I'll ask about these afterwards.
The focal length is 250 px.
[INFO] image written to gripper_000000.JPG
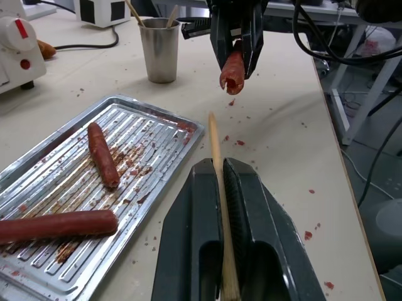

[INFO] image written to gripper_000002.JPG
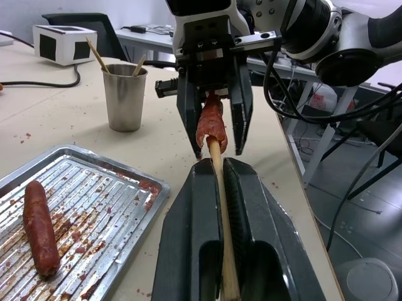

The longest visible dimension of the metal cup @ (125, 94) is 9.8 cm.
